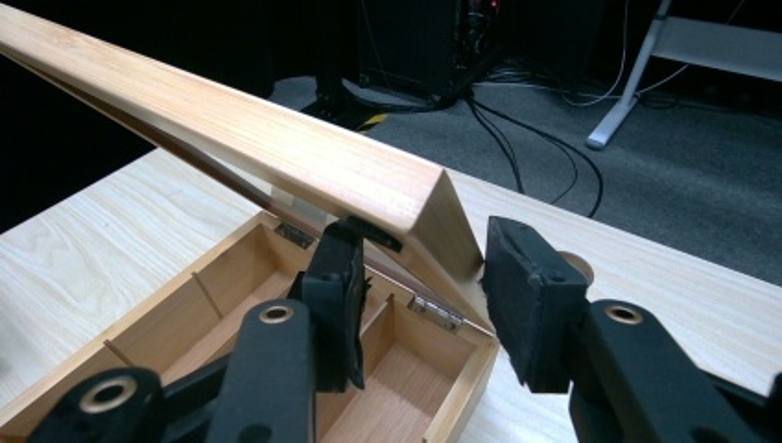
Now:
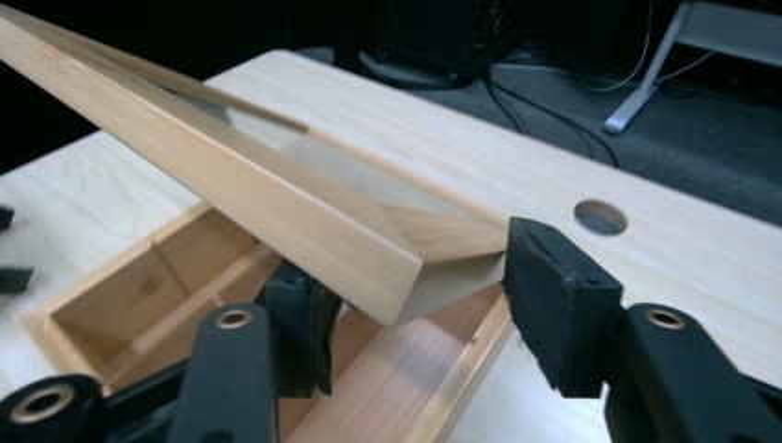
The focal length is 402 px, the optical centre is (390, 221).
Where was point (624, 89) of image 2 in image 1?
[605, 102]
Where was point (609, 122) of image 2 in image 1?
[592, 137]
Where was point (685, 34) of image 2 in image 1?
[659, 48]
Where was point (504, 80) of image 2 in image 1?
[487, 98]
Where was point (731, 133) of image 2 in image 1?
[711, 143]
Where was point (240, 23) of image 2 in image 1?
[221, 58]
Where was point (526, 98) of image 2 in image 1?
[509, 116]
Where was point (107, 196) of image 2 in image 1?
[74, 270]
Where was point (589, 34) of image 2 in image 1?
[567, 50]
